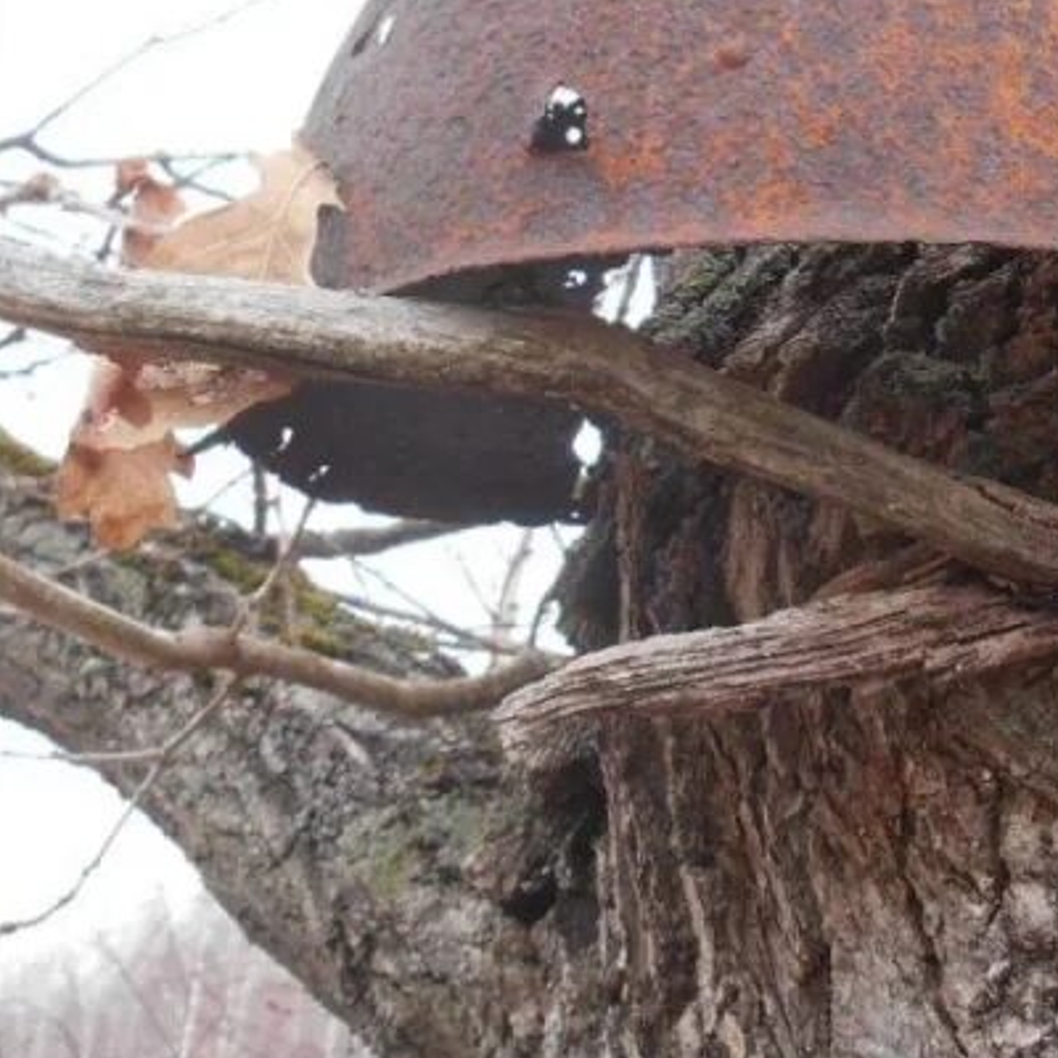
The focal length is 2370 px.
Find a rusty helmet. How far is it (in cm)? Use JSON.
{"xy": [765, 67], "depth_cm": 57.9}
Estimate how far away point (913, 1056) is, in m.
0.68
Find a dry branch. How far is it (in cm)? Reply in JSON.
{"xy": [789, 662], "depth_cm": 62.8}
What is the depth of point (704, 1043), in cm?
74.7
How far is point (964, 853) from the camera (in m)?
0.68
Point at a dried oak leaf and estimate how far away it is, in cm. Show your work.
Location: (183, 387)
Edge pixels: (91, 535), (273, 152)
Apparent size = √((273 - 91)² + (535 - 152)²) = 424 px
True size ≈ 11.2 cm
Depth = focal length × true size / apparent size = 2370 × 11.2 / 424 = 62.6 cm
